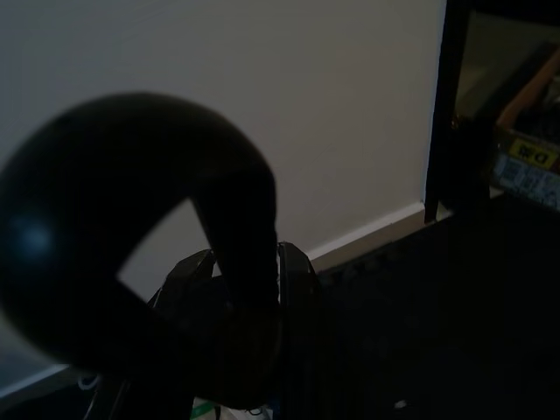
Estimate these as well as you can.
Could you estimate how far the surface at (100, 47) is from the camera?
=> The depth is 0.33 m.
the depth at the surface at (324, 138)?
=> Its depth is about 0.49 m.
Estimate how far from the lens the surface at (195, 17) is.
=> Somewhere near 0.33 m.
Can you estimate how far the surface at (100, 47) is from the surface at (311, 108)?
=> Close to 0.24 m.
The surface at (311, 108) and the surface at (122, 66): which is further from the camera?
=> Probably the surface at (311, 108).
